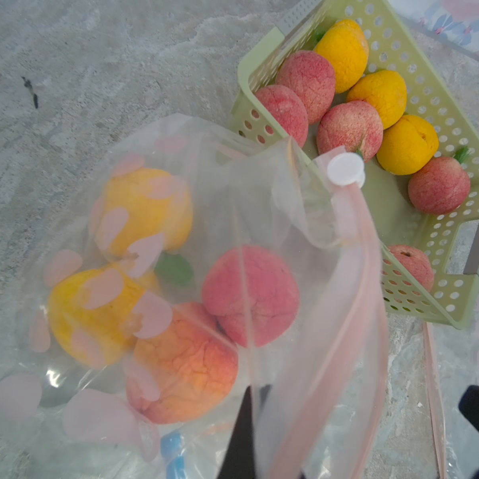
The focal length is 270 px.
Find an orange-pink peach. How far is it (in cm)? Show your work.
Location: (351, 127)
Edges: (319, 123), (382, 134)
Size in pixels = √((382 - 319)² + (134 - 123)²) = 64 px
Actual size ≈ 6.4 cm
Depth = focal length · actual size / size in pixels = 270 · 6.4 / 64 = 27.0 cm
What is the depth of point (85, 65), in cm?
22.0
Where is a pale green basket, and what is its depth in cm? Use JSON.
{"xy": [404, 226], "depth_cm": 35.9}
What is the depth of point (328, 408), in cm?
6.9
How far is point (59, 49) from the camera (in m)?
0.214
